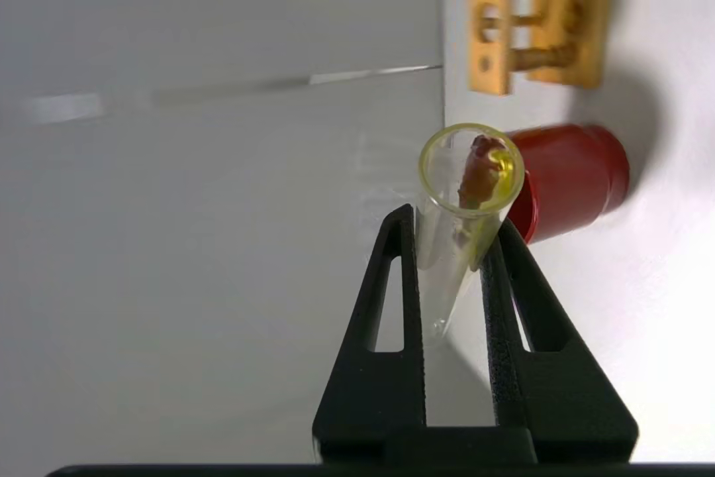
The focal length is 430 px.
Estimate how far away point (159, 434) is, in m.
0.507
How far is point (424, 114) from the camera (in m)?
0.489
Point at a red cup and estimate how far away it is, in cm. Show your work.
Location: (574, 154)
Edges: (560, 126), (573, 229)
Size in the image = √((573 - 560)² + (229 - 126)²) = 104 px
Real size ≈ 7.0 cm
Depth = focal length · real size / size in the image = 430 · 7.0 / 104 = 28.9 cm
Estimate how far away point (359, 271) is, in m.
0.539
